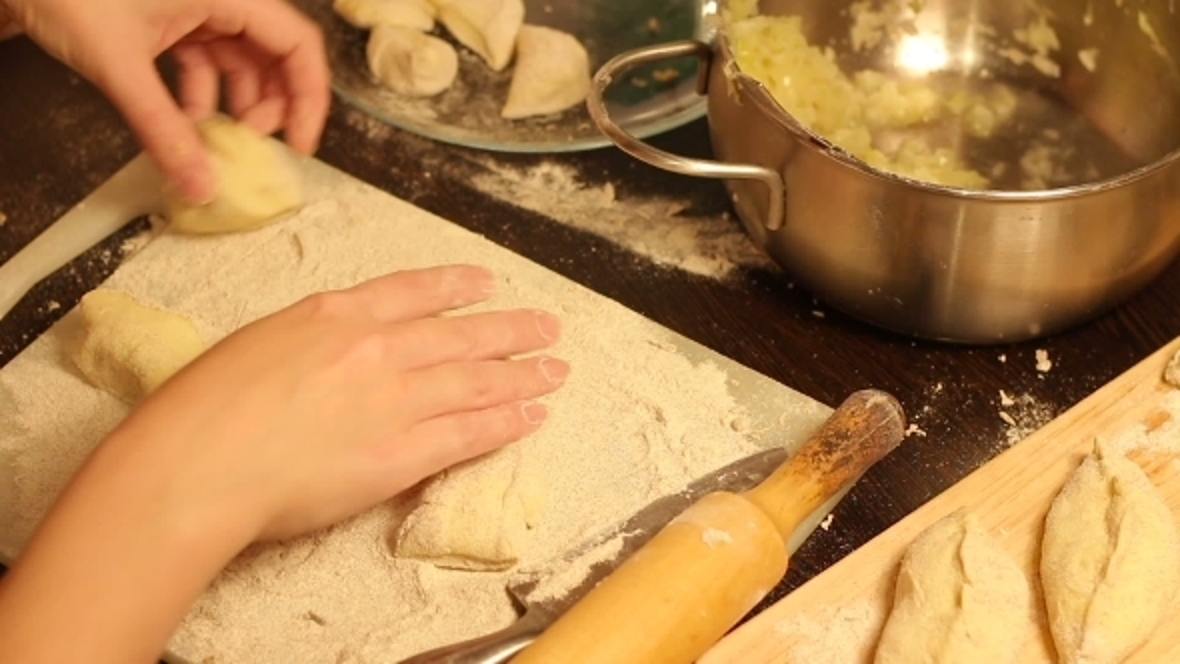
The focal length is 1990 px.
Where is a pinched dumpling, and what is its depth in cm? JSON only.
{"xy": [547, 73], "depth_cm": 89.6}
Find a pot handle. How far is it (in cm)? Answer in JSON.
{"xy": [669, 157], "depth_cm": 75.6}
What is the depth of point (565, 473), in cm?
73.9
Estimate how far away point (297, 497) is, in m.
0.670
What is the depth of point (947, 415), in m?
0.774
